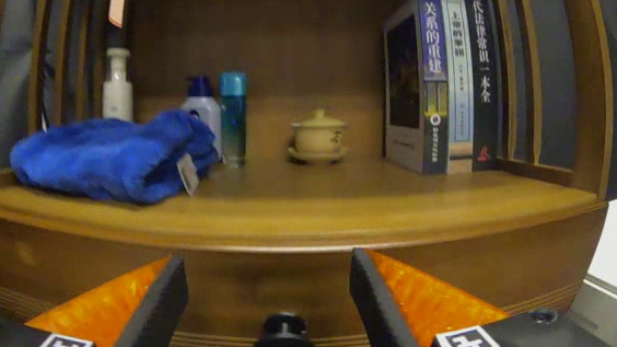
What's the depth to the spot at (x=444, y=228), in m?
About 0.245 m.
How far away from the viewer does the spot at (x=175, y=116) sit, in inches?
The depth is 13.9 in.
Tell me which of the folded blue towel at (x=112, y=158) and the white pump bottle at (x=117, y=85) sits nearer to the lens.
The folded blue towel is nearer the lens.
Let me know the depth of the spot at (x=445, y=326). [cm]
Close to 9.4 cm.
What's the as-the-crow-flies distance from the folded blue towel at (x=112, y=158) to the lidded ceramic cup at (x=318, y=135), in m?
It comes to 0.302 m.
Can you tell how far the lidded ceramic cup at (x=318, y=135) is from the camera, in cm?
Around 50.2 cm.
